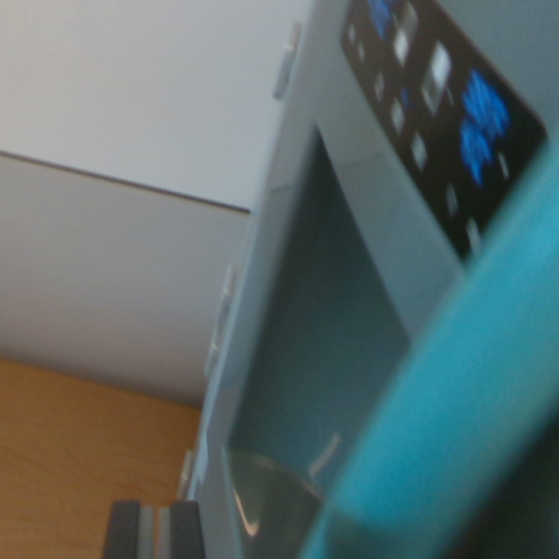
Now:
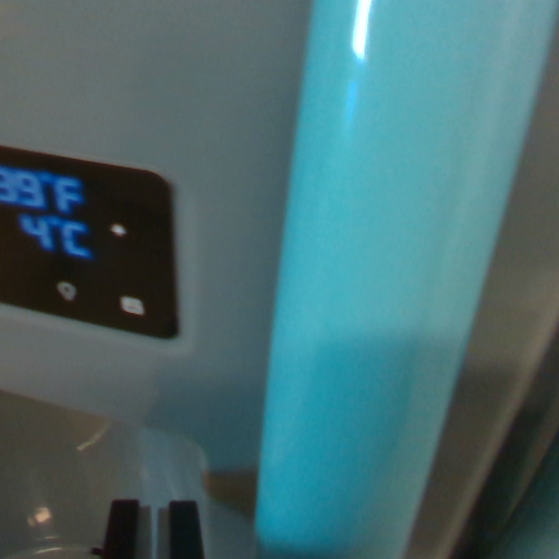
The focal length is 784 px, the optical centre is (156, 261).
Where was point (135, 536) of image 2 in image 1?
on the gripper
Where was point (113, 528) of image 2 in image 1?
on the gripper
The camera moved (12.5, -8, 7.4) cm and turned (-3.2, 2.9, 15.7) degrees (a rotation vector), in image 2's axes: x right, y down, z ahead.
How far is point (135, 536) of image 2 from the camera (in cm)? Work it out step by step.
Match in image 1: it moves with the camera, so can't triangulate
Depth by eye ≈ 12.8 cm
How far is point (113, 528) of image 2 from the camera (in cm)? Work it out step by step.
Match in image 1: it moves with the camera, so can't triangulate
Depth by eye ≈ 13.0 cm
